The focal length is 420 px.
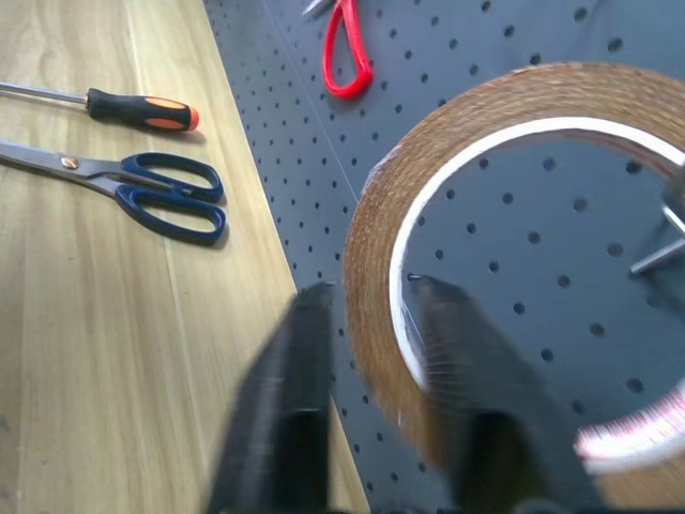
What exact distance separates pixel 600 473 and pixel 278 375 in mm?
70

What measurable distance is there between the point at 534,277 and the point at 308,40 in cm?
26.6

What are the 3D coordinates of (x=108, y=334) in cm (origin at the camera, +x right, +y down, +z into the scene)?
(-12.9, 4.3, 23.5)

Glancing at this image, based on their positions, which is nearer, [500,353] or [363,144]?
[500,353]

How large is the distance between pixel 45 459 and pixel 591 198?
271 mm

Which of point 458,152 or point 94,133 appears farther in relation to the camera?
point 94,133

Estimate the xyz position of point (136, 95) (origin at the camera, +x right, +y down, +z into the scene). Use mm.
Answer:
(-173, -139, 360)

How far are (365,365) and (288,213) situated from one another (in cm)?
25.5

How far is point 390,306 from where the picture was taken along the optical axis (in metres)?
0.11

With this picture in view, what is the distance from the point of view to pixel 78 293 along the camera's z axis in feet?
0.78

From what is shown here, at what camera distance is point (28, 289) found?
224 mm

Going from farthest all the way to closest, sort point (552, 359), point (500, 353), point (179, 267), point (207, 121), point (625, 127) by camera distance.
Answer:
point (207, 121) → point (179, 267) → point (552, 359) → point (625, 127) → point (500, 353)

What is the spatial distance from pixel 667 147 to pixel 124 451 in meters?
0.25

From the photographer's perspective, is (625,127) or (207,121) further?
(207,121)

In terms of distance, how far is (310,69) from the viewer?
13.45 inches

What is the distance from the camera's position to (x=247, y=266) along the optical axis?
32.2 centimetres

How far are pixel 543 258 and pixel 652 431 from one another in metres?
0.12

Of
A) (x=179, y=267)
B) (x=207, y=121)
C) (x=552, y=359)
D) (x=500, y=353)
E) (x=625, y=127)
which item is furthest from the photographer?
(x=207, y=121)

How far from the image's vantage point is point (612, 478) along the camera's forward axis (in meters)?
0.09

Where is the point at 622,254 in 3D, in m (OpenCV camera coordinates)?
(0.120, -0.001, 0.175)

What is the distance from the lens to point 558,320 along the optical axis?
19.3 cm

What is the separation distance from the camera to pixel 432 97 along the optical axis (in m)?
0.25

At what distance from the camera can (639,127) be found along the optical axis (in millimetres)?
95
